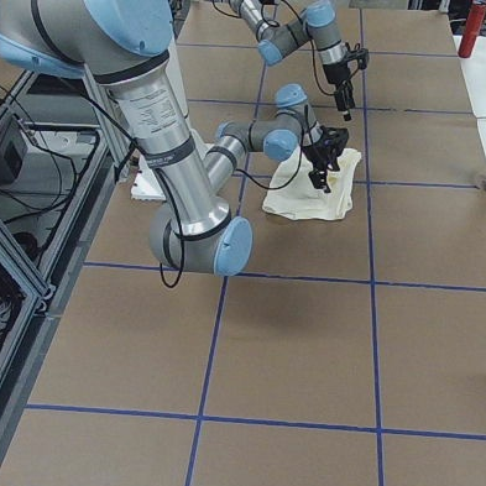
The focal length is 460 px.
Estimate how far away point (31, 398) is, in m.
1.05
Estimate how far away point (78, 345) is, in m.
1.12
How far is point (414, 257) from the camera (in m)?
1.29
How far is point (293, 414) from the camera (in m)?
1.03
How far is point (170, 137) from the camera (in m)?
0.71
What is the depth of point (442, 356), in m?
1.11
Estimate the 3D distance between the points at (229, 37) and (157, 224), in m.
1.45
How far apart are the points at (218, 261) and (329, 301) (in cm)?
43.4
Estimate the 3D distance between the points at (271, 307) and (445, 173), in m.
0.77
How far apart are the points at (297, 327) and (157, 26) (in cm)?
73.3
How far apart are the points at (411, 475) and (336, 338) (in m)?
0.35
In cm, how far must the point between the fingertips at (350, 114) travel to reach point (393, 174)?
23.9
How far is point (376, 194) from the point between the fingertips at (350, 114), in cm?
26.7
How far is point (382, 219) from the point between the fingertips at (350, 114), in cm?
35.9
